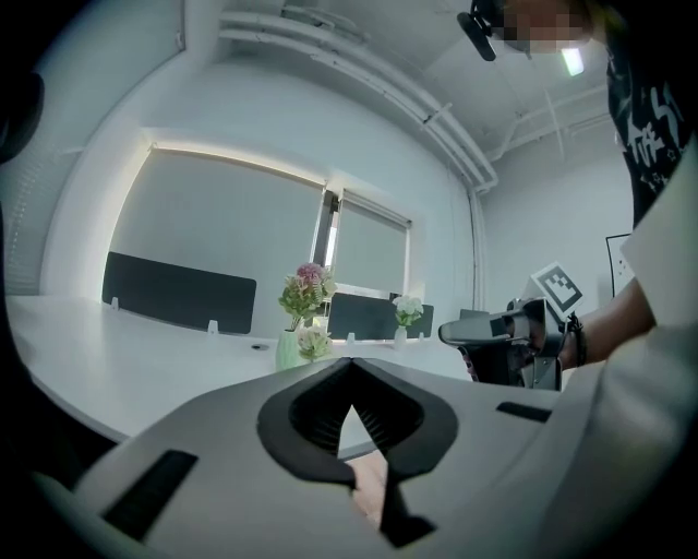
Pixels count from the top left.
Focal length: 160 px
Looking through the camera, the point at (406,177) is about 122.1cm away.
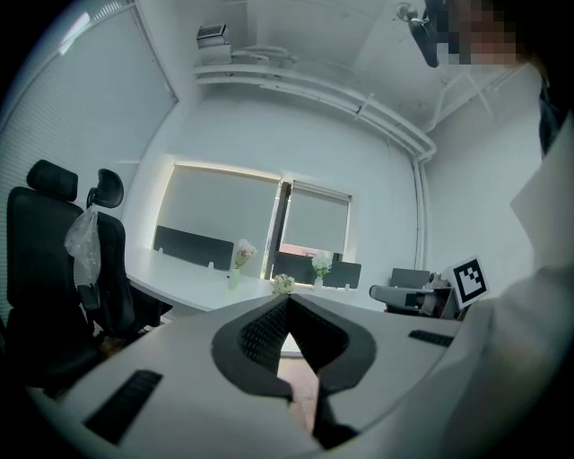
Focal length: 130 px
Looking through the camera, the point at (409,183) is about 149.3cm away.
